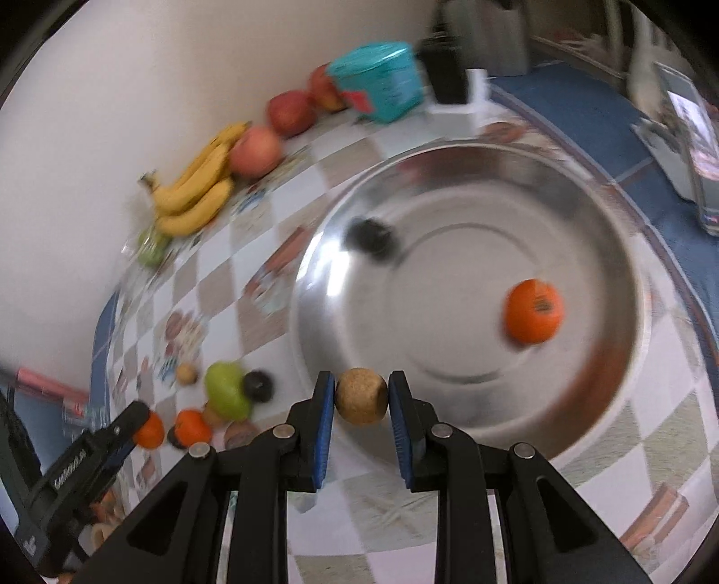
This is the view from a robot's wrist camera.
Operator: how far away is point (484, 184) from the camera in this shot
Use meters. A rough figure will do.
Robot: Maybe 0.18 m.
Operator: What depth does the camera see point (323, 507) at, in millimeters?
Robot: It's roughly 161 mm from the lens.
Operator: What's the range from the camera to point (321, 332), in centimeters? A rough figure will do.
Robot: Depth: 19 cm.
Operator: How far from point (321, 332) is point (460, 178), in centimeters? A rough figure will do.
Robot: roughly 16 cm
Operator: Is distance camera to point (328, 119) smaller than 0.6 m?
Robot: Yes
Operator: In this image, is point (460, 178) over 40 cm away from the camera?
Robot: No
